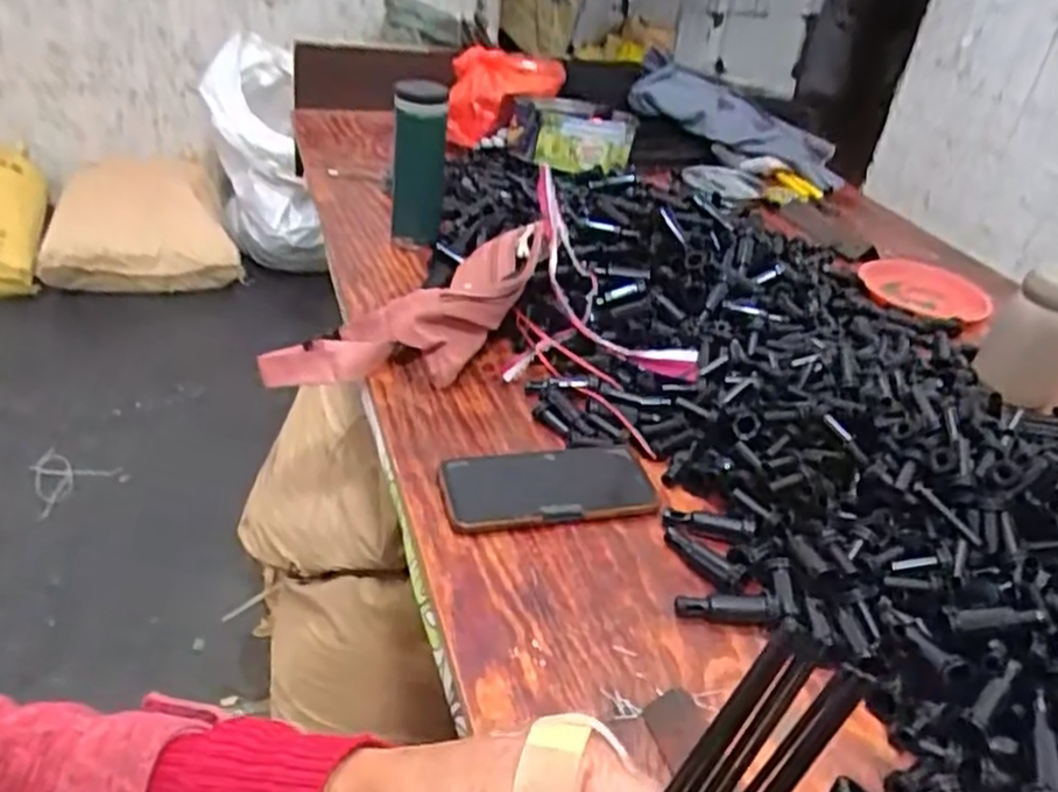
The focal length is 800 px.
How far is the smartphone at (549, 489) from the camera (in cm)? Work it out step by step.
Edge pixels: (443, 497), (648, 476)
Physical span across the view: about 15.8 cm
Apparent span = sqrt((648 - 443)^2 + (497 - 476)^2) = 206 px
Depth = focal length * physical span / apparent span = 800 * 15.8 / 206 = 61.4 cm
